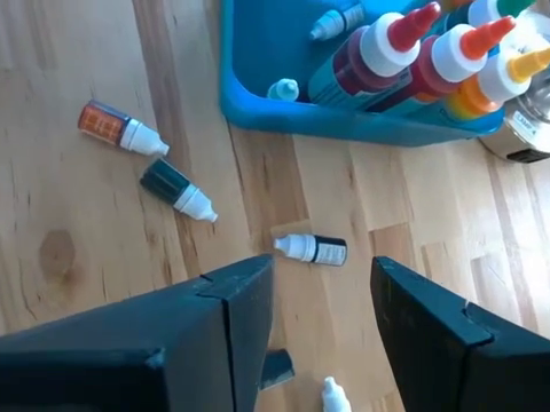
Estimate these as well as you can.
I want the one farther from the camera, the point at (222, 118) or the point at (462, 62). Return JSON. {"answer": "point at (222, 118)"}
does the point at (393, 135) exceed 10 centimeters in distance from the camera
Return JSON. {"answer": true}
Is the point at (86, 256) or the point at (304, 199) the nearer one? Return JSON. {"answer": "point at (86, 256)"}
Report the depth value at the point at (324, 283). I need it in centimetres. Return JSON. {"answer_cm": 26.0}
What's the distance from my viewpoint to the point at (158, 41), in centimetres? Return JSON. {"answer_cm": 24.1}
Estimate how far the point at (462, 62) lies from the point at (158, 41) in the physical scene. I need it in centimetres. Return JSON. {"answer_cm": 18.3}
